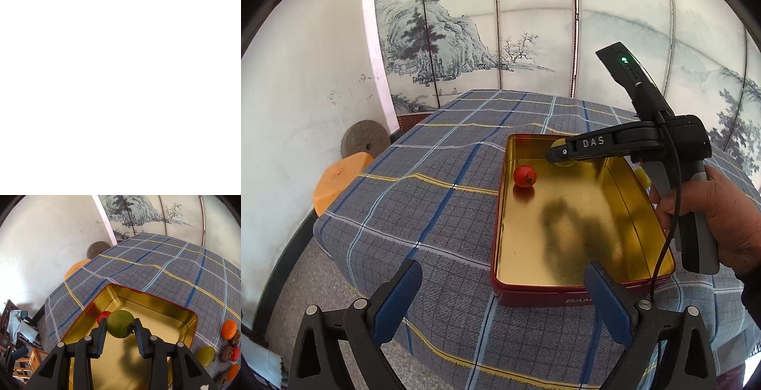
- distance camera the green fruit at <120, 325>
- 10.1 centimeters
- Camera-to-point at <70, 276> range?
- 38.1 centimeters
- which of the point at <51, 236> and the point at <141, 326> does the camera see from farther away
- The point at <51, 236>
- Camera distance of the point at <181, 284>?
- 18.9 centimeters
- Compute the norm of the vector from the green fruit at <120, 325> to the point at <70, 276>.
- 38.5 centimeters
